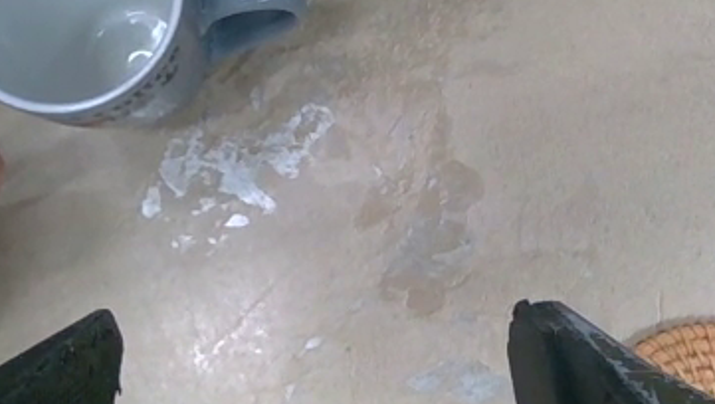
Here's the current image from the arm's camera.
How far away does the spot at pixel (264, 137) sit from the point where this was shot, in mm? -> About 318 mm
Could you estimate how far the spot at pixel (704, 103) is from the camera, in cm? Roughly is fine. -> About 31 cm
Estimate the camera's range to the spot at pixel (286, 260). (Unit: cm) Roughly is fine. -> About 32 cm
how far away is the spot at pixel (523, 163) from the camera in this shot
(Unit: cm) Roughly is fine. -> About 31 cm
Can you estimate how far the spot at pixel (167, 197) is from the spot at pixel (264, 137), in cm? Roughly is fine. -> About 4 cm
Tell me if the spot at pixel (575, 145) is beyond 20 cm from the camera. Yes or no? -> Yes
